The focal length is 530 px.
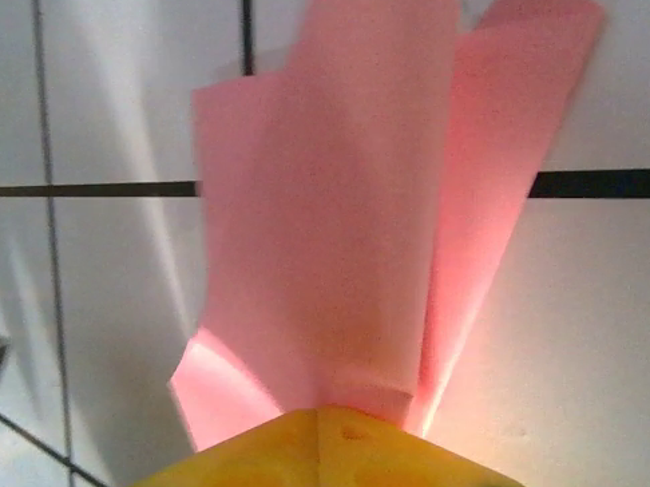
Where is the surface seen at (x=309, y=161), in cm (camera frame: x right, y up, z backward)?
(-0.3, 1.5, -9.8)

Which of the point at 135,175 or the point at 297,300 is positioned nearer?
the point at 297,300

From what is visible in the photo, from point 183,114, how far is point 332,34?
0.168 feet

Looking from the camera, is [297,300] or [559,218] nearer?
[559,218]

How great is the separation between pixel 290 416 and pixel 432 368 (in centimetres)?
2.6

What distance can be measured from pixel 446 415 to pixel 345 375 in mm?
19

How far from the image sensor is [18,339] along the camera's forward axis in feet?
0.68

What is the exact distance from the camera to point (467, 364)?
90 mm

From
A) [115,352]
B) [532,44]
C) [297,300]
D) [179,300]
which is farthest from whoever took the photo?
[115,352]

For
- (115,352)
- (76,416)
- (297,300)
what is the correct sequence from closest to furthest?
1. (297,300)
2. (115,352)
3. (76,416)

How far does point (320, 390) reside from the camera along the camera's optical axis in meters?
0.10

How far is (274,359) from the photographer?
108 mm

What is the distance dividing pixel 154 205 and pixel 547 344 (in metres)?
0.10

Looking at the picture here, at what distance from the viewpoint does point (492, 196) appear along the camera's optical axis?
83mm

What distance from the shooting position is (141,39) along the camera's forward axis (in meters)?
0.14

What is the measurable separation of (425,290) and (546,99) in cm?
3.5

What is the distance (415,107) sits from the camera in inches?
3.33

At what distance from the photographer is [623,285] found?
0.07 meters

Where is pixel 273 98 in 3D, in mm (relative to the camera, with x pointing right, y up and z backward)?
(-10, 29, -105)

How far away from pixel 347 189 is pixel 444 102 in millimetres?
22

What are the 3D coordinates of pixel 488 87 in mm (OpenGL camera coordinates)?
(25, 24, -81)

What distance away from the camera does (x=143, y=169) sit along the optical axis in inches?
5.59

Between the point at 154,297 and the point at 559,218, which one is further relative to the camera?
the point at 154,297
